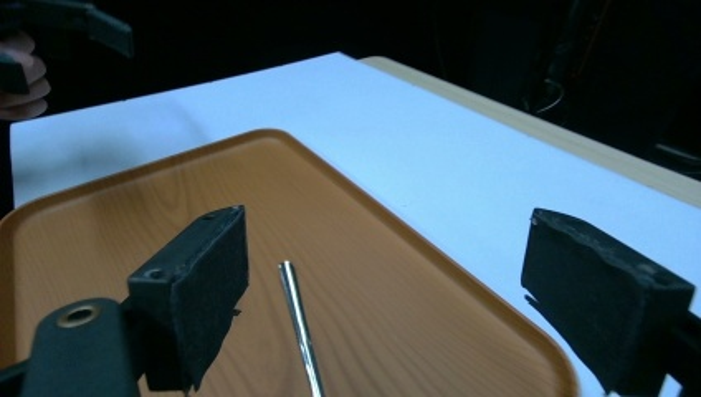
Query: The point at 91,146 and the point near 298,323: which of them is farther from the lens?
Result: point at 91,146
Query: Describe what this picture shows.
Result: Two black gripper jaws frame a brown wood-grain tray holding a thin, shiny metal rod, on a white-topped table against a dark background.
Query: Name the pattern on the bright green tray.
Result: The tray is brown rather than green, and it has a wood-grain pattern.
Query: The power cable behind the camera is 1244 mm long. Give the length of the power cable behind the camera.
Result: The power cable is 1244 mm long.
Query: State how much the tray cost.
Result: Can't tell from the photo.
